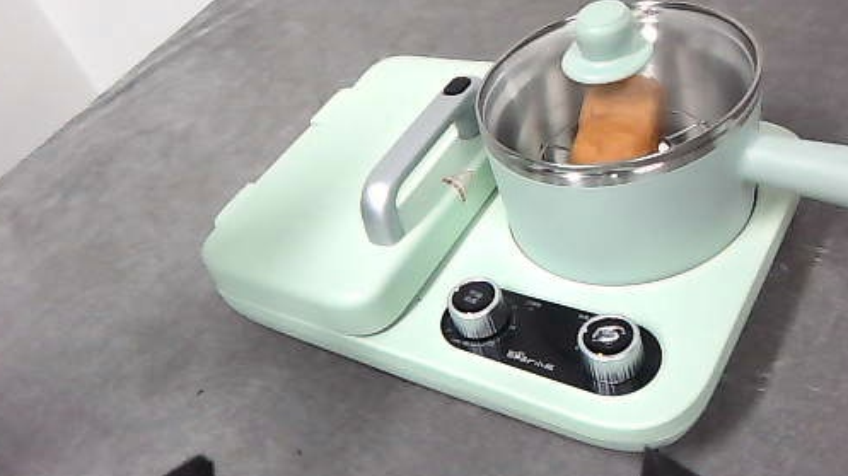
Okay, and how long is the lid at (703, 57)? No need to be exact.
~16 cm
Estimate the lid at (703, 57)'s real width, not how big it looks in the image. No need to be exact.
~10 cm
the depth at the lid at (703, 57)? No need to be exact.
~44 cm
